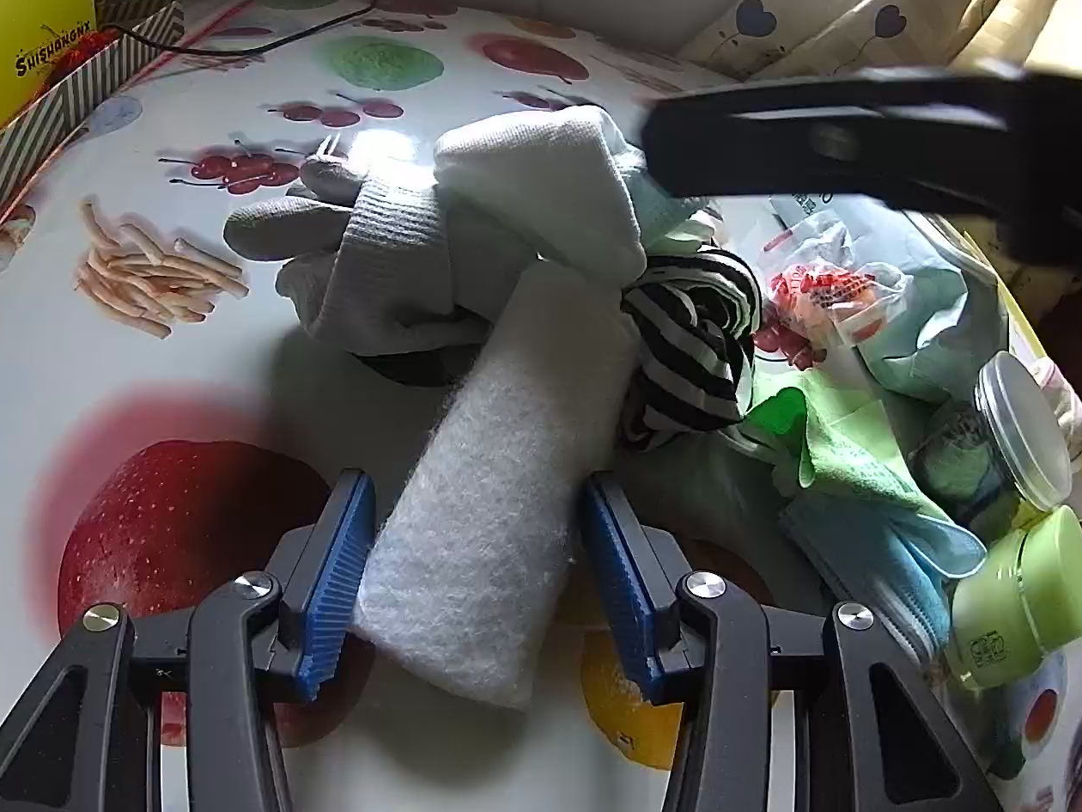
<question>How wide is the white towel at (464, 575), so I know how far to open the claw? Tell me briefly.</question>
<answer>About 3.3 cm, judging by the image.</answer>
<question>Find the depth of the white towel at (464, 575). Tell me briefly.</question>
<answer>The depth is 9.1 cm.</answer>
